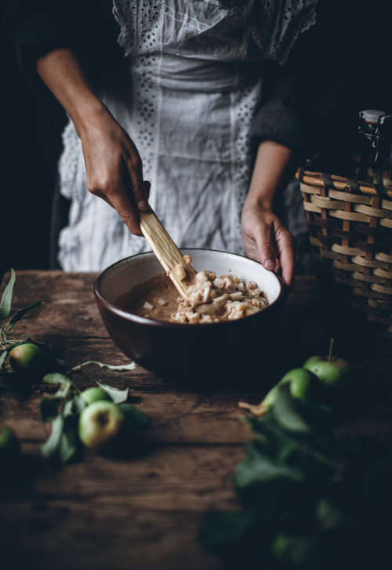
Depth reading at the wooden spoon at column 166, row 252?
35.1 inches

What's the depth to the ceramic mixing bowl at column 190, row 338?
28.4 inches

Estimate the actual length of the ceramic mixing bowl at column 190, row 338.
9.5 inches

